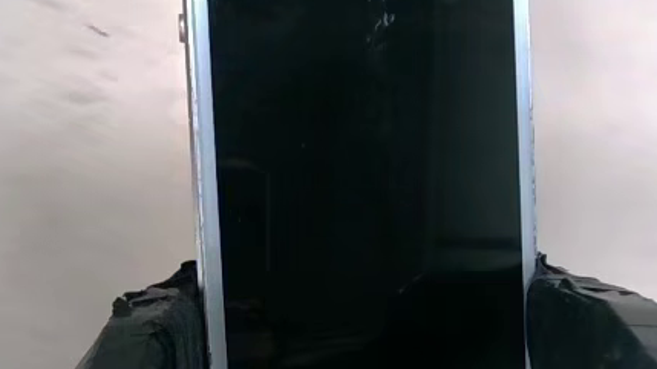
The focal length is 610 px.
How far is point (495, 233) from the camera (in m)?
0.094
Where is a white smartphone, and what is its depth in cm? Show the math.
Location: (356, 16)
Edge pixels: (200, 213), (533, 198)
Size in the image = √((533 - 200)² + (213 - 198)²) = 333 px
Physical size ≈ 5.2 cm
Depth = focal length · physical size / size in the image = 610 · 5.2 / 333 = 9.5 cm
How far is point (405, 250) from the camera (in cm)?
9.2
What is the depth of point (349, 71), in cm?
9.0
